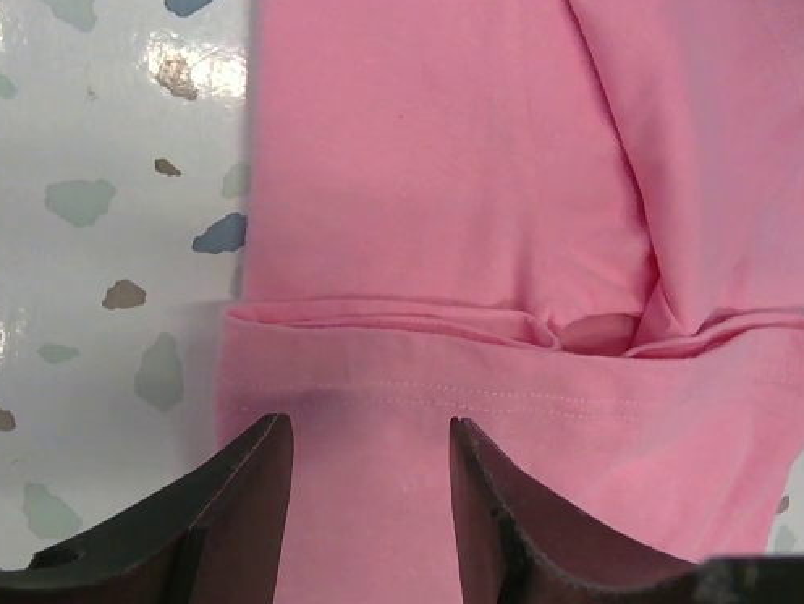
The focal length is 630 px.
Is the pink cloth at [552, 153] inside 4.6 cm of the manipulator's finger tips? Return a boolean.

false

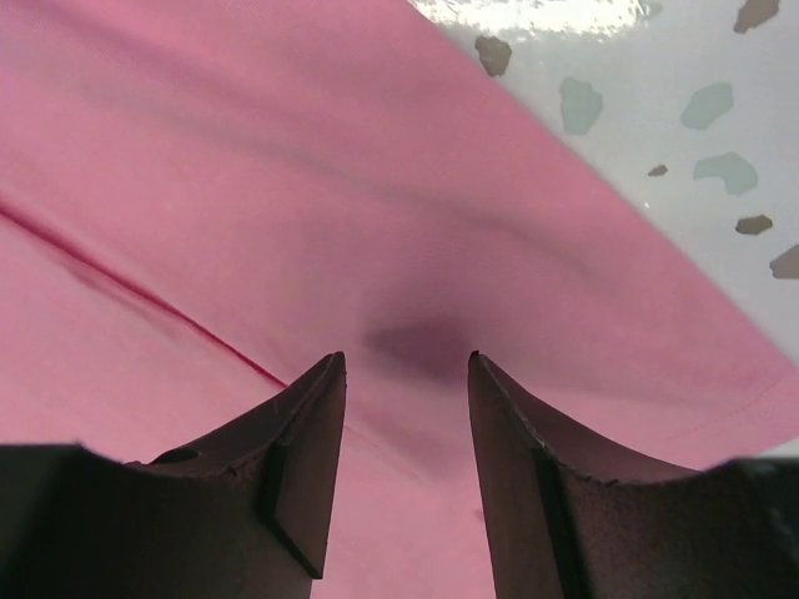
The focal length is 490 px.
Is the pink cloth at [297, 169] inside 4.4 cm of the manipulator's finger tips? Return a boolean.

false

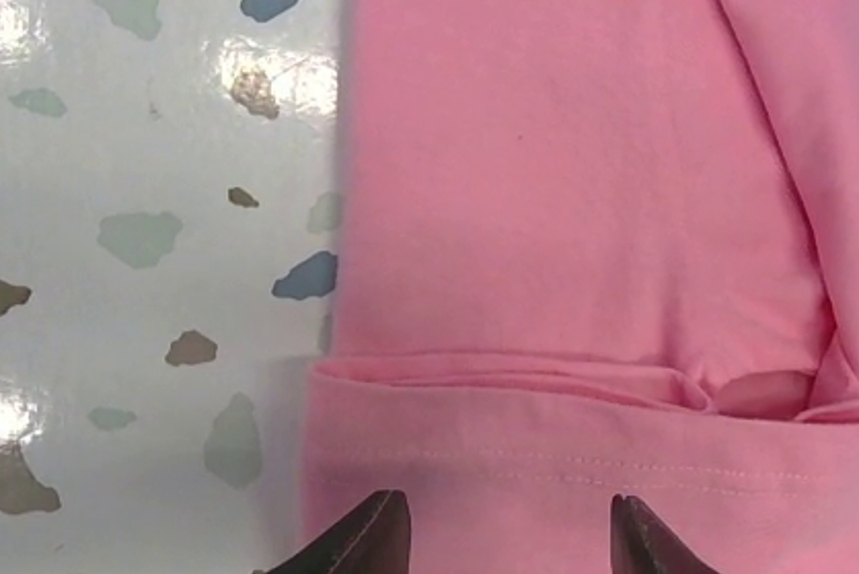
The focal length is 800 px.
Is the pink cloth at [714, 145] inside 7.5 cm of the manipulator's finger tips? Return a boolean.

false

